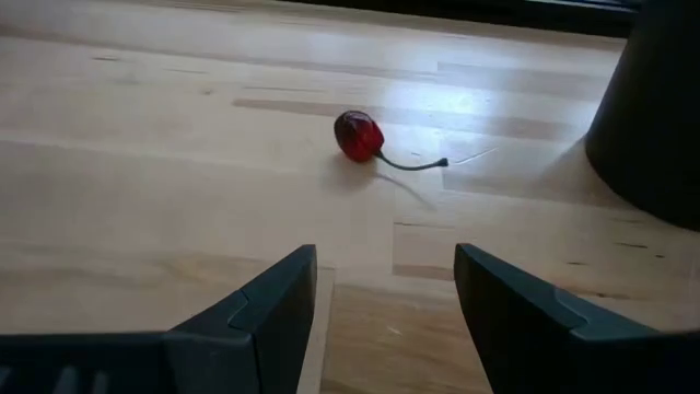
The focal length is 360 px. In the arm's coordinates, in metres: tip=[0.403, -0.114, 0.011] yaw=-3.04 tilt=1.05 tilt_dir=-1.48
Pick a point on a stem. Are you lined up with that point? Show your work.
Stem: pixel (416, 167)
Where the gripper would land if it went straight down: (384, 294)
Offset right in the picture: about 0.018 m
Offset up in the picture: about 0.066 m
Picture right, in the arm's axes = (cos(yaw), sin(yaw)) = (cos(-3.04), sin(-3.04)) = (-0.995, -0.101)
Picture up, in the arm's axes = (-sin(yaw), cos(yaw)) = (0.101, -0.995)
Move = offset right * picture right + offset up * picture up = 0.018 * (-0.995, -0.101) + 0.066 * (0.101, -0.995) = (-0.011, -0.067) m
New position = tip + move = (0.403, -0.114) + (-0.011, -0.067) = (0.392, -0.181) m
Distance to move = sqrt((-0.011)^2 + (-0.067)^2) = 0.068 m
Lined up (within 0.02 m)? 0.068 >= 0.02, so no
